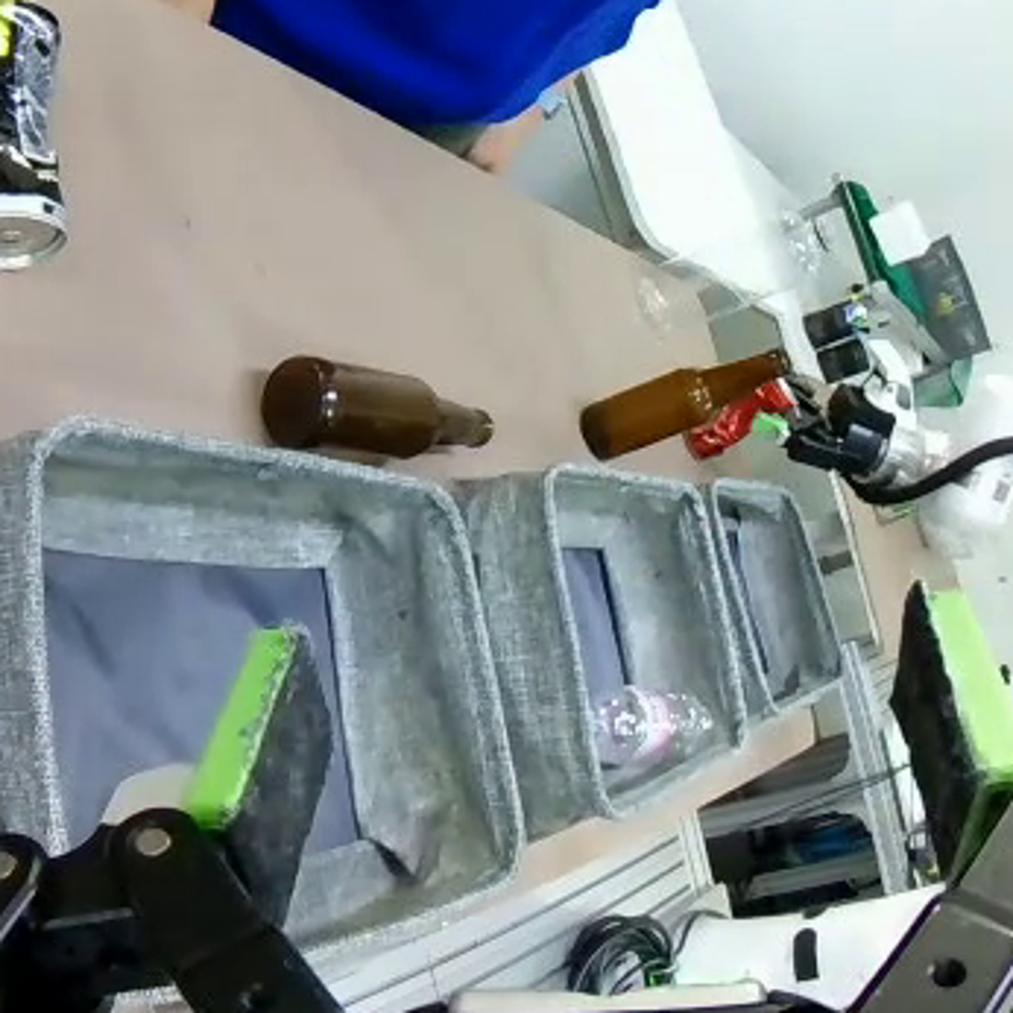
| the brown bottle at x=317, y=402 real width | 4.7 centimetres |
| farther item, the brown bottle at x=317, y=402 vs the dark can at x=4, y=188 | the brown bottle |
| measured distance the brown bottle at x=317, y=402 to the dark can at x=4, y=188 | 21.4 centimetres |
